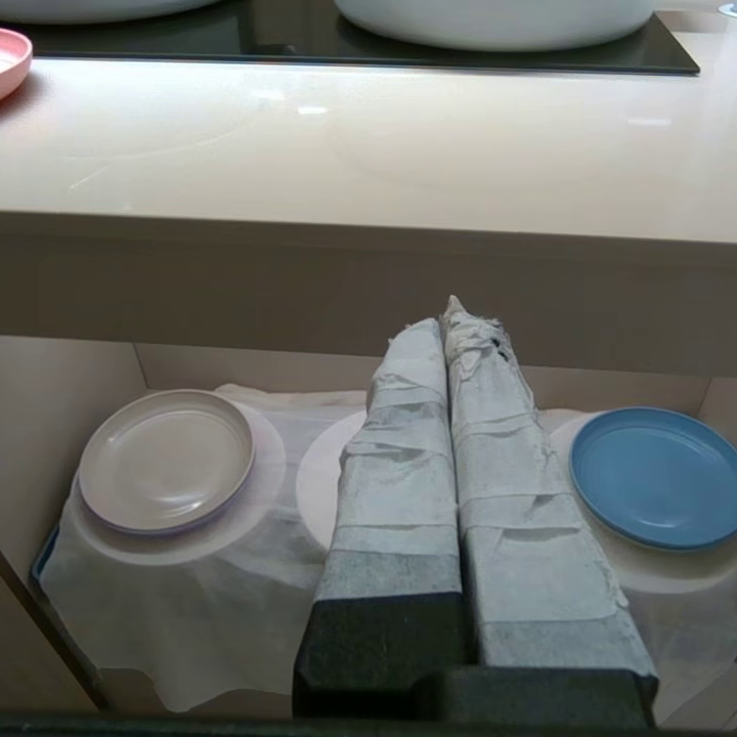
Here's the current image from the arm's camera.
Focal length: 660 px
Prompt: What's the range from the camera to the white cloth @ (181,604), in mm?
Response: 675 mm or so.

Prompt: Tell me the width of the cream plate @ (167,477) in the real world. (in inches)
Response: Looks like 7.5 in.

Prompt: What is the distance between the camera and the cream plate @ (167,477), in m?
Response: 0.738 m from the camera.

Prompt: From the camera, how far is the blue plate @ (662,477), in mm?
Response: Around 738 mm.

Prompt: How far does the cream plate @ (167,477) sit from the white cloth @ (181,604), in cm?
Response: They're about 14.0 cm apart.

